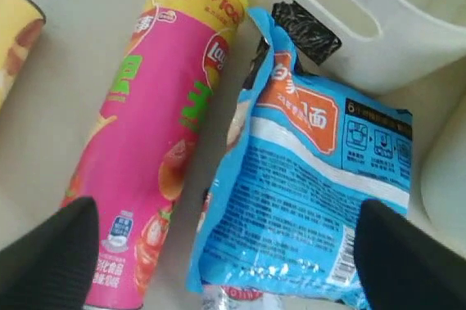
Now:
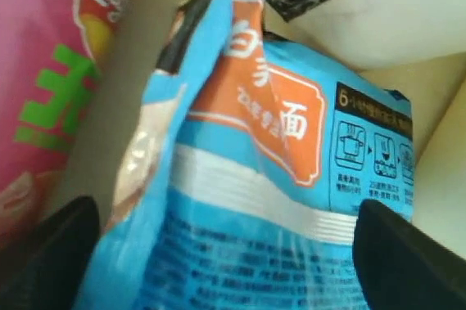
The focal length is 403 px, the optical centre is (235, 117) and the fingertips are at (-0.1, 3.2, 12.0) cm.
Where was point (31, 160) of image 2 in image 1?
[185, 134]
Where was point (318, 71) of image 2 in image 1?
[333, 91]
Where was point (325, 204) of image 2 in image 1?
[338, 165]
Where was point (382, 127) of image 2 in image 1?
[381, 126]
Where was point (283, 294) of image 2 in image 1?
[302, 186]
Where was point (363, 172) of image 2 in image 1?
[366, 151]
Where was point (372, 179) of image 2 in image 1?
[372, 157]
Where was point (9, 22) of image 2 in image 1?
[174, 71]
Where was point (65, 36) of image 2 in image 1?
[198, 76]
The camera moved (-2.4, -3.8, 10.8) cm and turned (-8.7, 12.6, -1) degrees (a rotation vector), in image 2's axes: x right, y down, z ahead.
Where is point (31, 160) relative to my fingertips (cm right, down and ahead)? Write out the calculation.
Same point in image 1: (185, 134)
Lens distortion: small
Corrected for the turn = (185, 134) rotated by (8.7, -12.6, 1) degrees = (90, 70)
Parallax in y = 70 − 160 = -90 px
Pixels from centre = 70 − 117 = -47 px
Depth = (focal length × move down − pixels from centre × move ahead) ÷ parallax = (403 × (-3.8) − (-47) × 10.8) ÷ (-90) = (-1531.4 − (-507.6)) ÷ (-90) = -1023.8 ÷ (-90) = 11.4 cm
Right of the camera = (x − centre x) × depth ÷ focal length = (31 − 235) × 11.4 ÷ 403 = -5.8 cm
Down from the camera = (y − centre y) × depth ÷ focal length = (160 − 117) × 11.4 ÷ 403 = 1.2 cm
From the fingertips = (right, down, depth) − fingertips = (-5.8, 1.2, 11.4) − (-0.1, 3.2, 12.0) = (-5.7, -2.0, -0.6) cm
Between the fingers? no
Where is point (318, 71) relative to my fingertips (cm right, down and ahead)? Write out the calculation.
Same point in image 1: (333, 91)
Lens distortion: small
Corrected for the turn = (333, 91) rotated by (8.7, -12.6, 1) degrees = (244, 31)
Parallax in x = 244 − 318 = -74 px
Pixels from centre = 244 − 235 = 9 px
Depth = (focal length × move right − pixels from centre × move ahead) ÷ parallax = (403 × (-2.4) − 9 × 10.8) ÷ (-74) = (-967.2 − 97.2) ÷ (-74) = -1064.4 ÷ (-74) = 14.4 cm
Right of the camera = (x − centre x) × depth ÷ focal length = (318 − 235) × 14.4 ÷ 403 = 3.0 cm
Down from the camera = (y − centre y) × depth ÷ focal length = (71 − 117) × 14.4 ÷ 403 = -1.6 cm
From the fingertips = (right, down, depth) − fingertips = (3.0, -1.6, 14.4) − (-0.1, 3.2, 12.0) = (3.1, -4.8, 2.4) cm
Between the fingers? no
